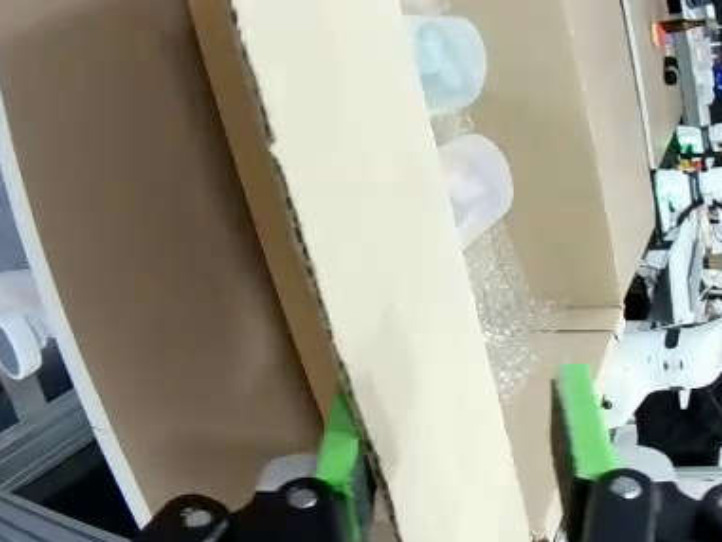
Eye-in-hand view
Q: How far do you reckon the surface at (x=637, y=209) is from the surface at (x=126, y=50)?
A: Somewhere around 100.6cm.
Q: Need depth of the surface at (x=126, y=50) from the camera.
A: 24.5cm, roughly.
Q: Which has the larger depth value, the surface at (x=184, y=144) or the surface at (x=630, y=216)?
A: The surface at (x=630, y=216) sits farther back.
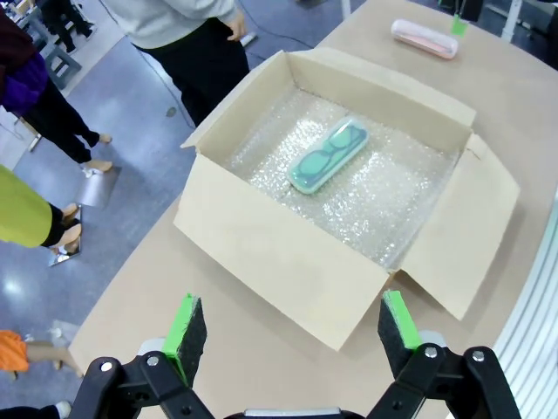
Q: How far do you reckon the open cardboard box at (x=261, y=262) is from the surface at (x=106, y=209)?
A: Somewhere around 165.0cm.
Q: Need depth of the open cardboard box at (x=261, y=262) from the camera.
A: 43.2cm, roughly.
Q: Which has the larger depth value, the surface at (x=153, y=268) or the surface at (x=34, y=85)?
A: The surface at (x=34, y=85) sits farther back.
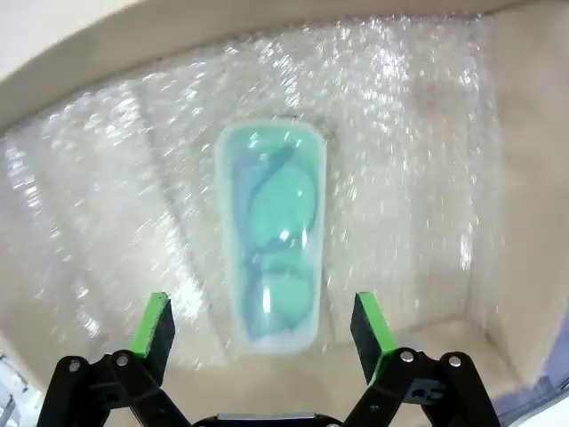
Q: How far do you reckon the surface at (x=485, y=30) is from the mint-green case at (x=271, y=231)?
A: Somewhere around 18.9cm.
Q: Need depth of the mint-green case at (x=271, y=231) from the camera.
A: 19.2cm, roughly.
